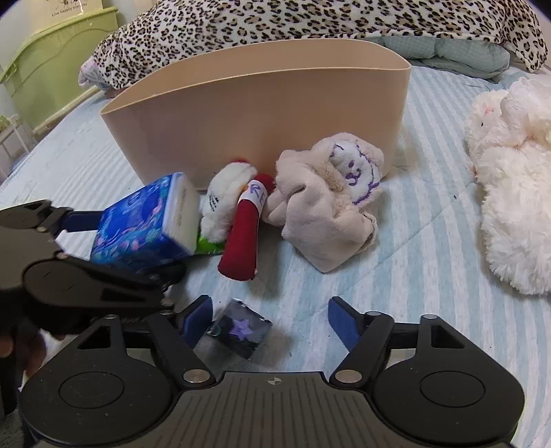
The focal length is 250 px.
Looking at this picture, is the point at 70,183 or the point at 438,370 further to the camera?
the point at 70,183

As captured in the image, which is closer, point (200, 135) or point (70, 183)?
point (200, 135)

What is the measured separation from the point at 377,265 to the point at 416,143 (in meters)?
0.185

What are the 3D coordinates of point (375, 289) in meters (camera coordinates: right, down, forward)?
(0.069, 0.032, 0.162)

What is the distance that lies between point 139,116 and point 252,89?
3.95 inches

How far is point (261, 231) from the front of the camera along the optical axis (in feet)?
0.682

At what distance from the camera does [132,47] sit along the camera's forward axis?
0.554 metres

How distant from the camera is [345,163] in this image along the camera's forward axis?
148 mm

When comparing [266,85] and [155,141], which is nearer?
[266,85]

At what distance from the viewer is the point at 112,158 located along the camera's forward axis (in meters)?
0.355

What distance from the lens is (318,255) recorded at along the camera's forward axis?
16.2 cm

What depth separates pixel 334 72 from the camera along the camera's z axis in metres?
0.142

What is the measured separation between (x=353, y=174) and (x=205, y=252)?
0.121m

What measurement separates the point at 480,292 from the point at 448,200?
9.5cm

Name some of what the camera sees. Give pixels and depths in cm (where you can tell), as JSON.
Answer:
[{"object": "fluffy white plush animal", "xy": [509, 179]}, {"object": "pack", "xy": [144, 220], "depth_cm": 17.0}, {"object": "purple star", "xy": [240, 327], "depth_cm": 14.0}, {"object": "green storage box", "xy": [51, 58]}, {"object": "leopard-print blanket", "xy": [275, 24], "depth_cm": 46.1}, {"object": "bed", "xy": [430, 248], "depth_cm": 17.2}]

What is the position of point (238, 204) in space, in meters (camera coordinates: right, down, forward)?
(-0.023, -0.024, 0.163)

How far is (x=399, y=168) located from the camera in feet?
0.763

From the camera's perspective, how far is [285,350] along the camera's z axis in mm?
148
